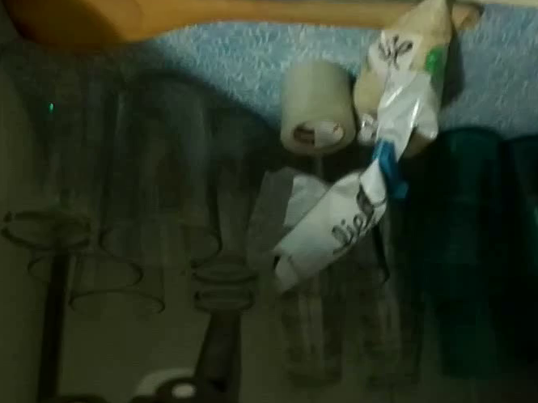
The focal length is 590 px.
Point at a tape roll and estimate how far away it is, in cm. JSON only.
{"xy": [318, 108], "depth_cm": 43.7}
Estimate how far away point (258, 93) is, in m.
0.486
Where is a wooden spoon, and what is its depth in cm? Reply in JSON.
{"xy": [232, 11], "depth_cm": 38.7}
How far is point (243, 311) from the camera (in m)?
0.575
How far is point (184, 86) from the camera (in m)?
0.475
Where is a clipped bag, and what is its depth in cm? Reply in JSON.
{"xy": [398, 77], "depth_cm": 39.9}
